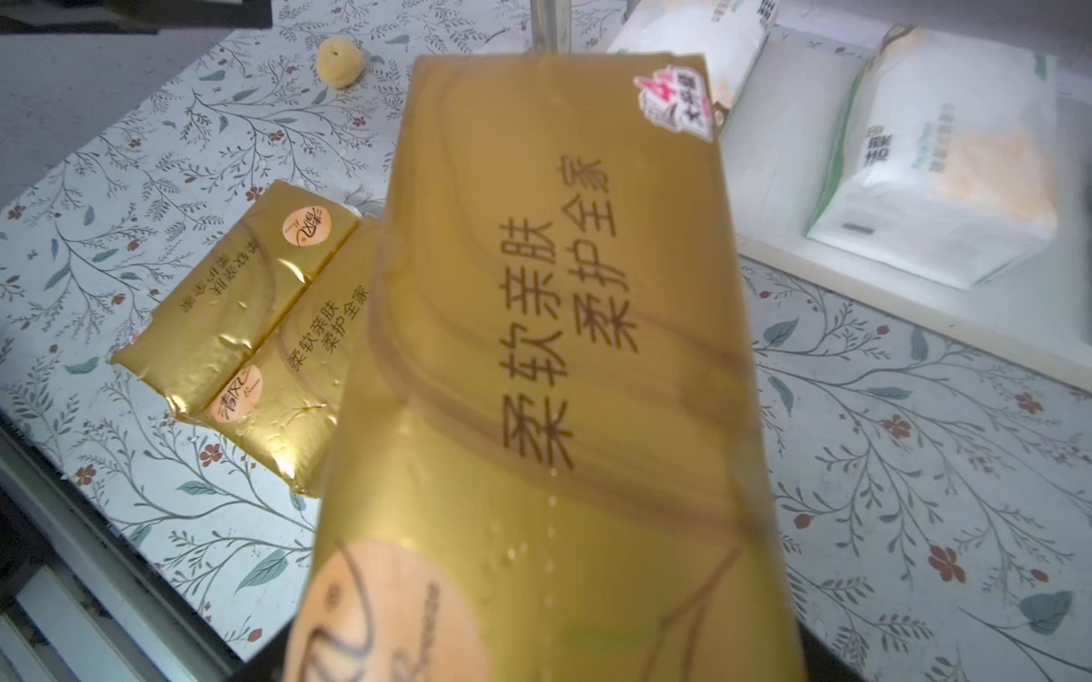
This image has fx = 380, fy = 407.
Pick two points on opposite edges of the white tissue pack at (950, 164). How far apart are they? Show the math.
Physical size ≈ 13.4 cm
Edge pixels: (919, 275), (986, 41)
Size in the image = √((986 − 919)² + (275 − 41)²) = 243 px
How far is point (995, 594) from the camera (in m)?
0.223
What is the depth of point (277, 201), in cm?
27.6
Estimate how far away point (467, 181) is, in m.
0.088
